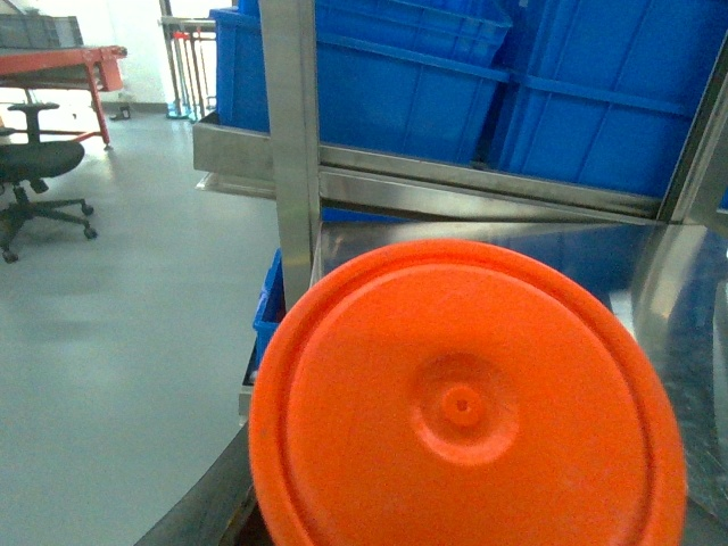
**Point to an orange disc, then give the depth in cm. If it isn't there, say NOT_FOUND.**
466,398, 7cm

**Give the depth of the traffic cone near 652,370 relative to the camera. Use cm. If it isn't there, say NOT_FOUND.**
NOT_FOUND

